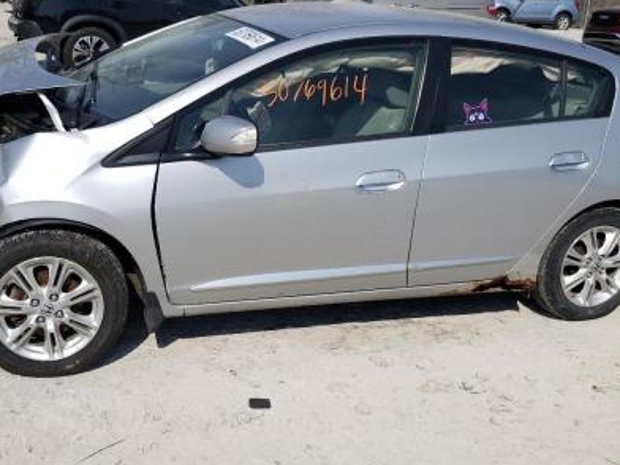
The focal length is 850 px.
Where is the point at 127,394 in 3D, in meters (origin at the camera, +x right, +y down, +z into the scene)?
(-0.83, 0.74, 3.82)

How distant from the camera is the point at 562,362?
14.6 ft

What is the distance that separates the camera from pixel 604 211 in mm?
4726

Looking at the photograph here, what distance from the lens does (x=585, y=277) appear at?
485cm

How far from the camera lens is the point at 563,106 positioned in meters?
4.61

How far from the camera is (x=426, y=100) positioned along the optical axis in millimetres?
4277

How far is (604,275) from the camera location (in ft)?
16.0

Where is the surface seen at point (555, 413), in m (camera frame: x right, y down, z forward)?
(1.12, 0.83, 4.00)

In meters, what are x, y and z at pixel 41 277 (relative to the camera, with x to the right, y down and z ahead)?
(-1.22, 0.21, 3.80)

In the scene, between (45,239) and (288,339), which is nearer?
(45,239)

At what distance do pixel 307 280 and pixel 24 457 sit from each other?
1.55 meters

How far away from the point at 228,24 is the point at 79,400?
7.29 ft

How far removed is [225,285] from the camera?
13.2 ft

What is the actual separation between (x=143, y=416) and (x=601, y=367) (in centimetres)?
235

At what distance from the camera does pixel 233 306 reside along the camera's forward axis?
4120 millimetres

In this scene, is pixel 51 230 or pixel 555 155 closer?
pixel 51 230

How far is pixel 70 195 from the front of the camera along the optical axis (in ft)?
12.1

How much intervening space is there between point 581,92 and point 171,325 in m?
2.53

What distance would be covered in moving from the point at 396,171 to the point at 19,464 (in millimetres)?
2149

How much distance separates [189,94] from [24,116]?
0.96 meters
